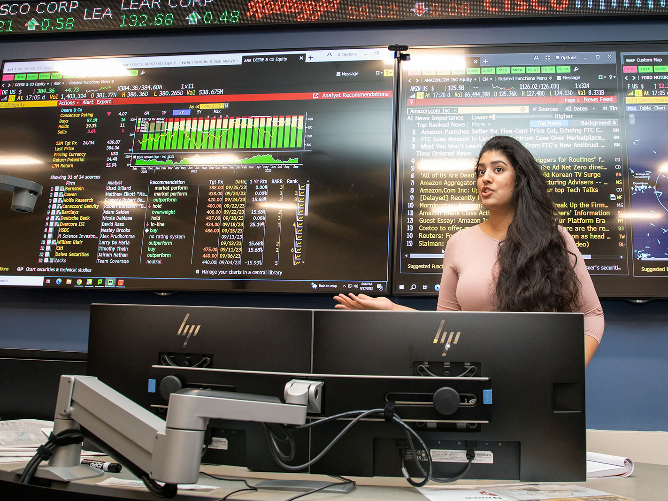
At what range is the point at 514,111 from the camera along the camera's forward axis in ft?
7.08

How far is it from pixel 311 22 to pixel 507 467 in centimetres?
228

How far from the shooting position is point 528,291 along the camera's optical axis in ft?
4.74

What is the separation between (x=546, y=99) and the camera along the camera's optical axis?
215cm

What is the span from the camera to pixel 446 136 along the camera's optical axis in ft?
7.17

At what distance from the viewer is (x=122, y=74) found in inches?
98.0

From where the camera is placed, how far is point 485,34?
93.1 inches

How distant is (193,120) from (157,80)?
0.31 meters

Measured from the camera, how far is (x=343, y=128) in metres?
2.25

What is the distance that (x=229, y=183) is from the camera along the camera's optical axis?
228 cm

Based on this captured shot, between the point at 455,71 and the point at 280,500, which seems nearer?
the point at 280,500

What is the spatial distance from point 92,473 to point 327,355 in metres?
0.48

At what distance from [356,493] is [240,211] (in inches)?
63.1

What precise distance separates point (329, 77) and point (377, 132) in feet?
1.22

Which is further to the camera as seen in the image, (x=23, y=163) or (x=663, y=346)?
(x=23, y=163)

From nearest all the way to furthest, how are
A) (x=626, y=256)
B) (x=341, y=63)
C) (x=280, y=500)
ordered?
(x=280, y=500), (x=626, y=256), (x=341, y=63)

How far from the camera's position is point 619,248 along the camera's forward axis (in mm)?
1977

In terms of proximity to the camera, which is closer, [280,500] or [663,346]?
[280,500]

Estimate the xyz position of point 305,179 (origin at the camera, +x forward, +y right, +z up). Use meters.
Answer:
(2.23, -0.13, 0.32)

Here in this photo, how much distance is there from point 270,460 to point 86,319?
1.83 metres

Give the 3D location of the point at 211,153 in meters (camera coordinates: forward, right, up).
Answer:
(2.32, -0.58, 0.46)

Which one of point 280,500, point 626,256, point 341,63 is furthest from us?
point 341,63

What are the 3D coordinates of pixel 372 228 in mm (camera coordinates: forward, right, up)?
(2129, 167, 96)
